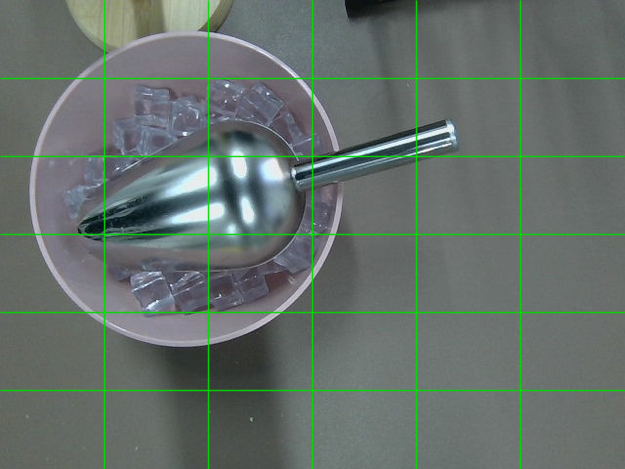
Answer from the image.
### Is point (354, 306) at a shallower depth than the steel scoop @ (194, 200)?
no

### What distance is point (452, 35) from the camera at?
37.8 cm

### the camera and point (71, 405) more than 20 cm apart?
yes

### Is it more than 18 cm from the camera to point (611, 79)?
yes

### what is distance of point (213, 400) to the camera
37.2 cm

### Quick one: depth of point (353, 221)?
37.4 cm

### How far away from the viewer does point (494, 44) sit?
37.6 cm

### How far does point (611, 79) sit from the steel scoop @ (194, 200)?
34.9 cm

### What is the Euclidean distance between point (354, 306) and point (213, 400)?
13.9 cm

